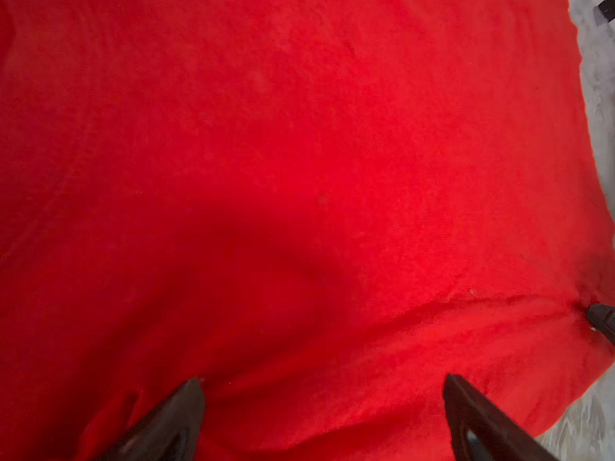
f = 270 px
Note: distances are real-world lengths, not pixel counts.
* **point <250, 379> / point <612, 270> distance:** 44.2 centimetres
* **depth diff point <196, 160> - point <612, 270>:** -19.7 centimetres
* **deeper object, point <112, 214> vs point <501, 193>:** Point <501, 193>
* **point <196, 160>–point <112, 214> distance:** 3.3 centimetres
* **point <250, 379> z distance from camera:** 10.5 centimetres
